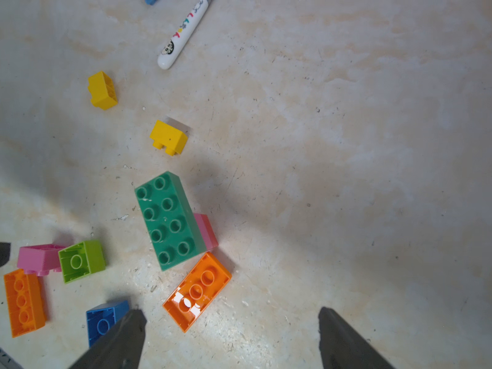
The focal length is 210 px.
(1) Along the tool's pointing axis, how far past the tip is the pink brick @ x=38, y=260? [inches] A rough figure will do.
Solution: 4 in
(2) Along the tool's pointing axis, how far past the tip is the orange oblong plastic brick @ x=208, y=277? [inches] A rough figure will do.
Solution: 3 in
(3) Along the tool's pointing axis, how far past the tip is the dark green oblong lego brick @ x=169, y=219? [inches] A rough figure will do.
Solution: 3 in
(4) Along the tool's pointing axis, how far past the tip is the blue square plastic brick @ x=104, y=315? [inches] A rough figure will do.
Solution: 3 in
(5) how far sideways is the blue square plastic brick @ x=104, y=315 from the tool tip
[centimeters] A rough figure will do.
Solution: Left: 13 cm
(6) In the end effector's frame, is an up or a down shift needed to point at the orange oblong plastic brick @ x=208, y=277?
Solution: Down
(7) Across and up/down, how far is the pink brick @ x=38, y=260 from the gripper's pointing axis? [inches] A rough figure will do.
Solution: Left: 7 in, down: 2 in
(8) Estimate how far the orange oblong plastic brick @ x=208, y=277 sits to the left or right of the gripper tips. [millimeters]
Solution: Left: 23 mm
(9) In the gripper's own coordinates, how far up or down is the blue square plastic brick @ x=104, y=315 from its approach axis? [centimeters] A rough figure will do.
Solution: Down: 10 cm
